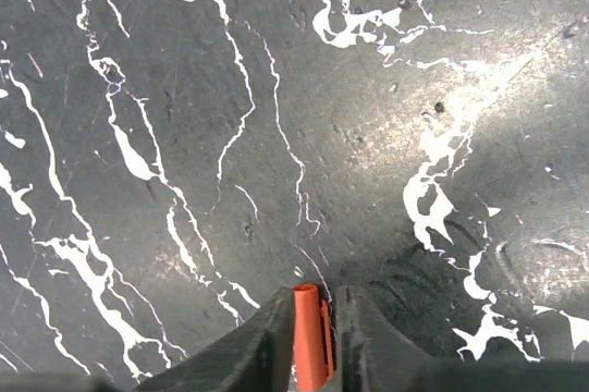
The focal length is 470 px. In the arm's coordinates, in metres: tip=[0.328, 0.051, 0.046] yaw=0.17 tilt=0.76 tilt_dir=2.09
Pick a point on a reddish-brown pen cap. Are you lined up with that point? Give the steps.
Reddish-brown pen cap: pixel (311, 335)
Going straight down, the gripper lands at: (346, 271)
Offset right in the picture ≈ -0.011 m
Offset up in the picture ≈ -0.023 m
Picture right, in the arm's axes = (cos(yaw), sin(yaw)) = (cos(0.17), sin(0.17)) = (0.986, 0.169)
Picture up, in the arm's axes = (-sin(yaw), cos(yaw)) = (-0.169, 0.986)
Move = offset right · picture right + offset up · picture up = -0.011 · (0.986, 0.169) + (-0.023) · (-0.169, 0.986) = (-0.007, -0.025) m
New position = tip + move = (0.328, 0.051) + (-0.007, -0.025) = (0.321, 0.026) m
Length of the move = √((-0.007)² + (-0.025)²) = 0.026 m
Lined up (within 0.02 m)? 0.026 ≥ 0.02, so no
